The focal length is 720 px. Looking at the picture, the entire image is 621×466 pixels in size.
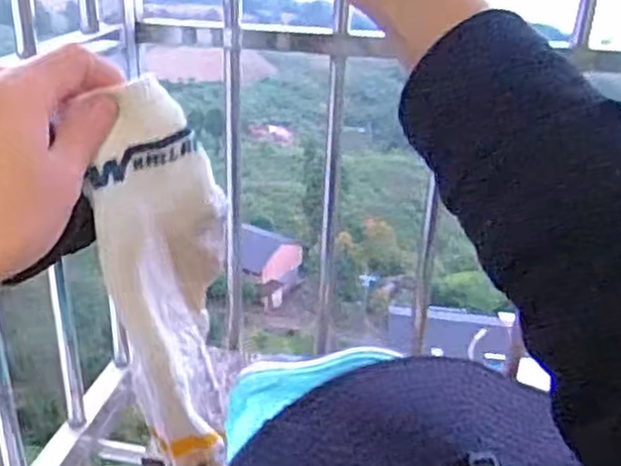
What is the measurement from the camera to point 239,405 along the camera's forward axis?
2.537 ft

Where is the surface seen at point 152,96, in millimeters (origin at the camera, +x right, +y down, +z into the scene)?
(-74, -64, 334)

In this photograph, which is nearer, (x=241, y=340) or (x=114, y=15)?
(x=114, y=15)

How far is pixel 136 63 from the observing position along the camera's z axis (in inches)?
30.00

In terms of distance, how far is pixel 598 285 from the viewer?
0.294m

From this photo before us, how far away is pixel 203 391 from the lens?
1.184 feet

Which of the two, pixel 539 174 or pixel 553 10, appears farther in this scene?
pixel 553 10

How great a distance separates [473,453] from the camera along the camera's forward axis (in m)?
0.605

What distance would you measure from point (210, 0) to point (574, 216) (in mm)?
552

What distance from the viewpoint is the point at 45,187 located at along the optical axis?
0.933 ft

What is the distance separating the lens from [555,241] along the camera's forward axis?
0.997 feet

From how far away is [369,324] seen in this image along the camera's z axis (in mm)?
879

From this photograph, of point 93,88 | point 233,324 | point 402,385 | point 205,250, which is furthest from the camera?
point 233,324

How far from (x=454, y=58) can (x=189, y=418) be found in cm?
20.3

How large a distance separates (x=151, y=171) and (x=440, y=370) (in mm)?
417

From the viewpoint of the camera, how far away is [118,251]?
1.096 ft

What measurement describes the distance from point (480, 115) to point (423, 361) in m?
0.416

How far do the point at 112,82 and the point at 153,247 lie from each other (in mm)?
79

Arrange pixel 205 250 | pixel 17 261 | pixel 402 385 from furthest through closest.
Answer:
pixel 402 385, pixel 205 250, pixel 17 261

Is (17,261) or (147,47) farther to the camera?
(147,47)

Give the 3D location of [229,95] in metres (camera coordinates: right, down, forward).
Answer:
(-0.088, -0.149, 0.775)

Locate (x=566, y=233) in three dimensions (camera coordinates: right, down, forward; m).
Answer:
(0.105, 0.000, 0.299)

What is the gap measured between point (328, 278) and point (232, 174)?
0.570 ft
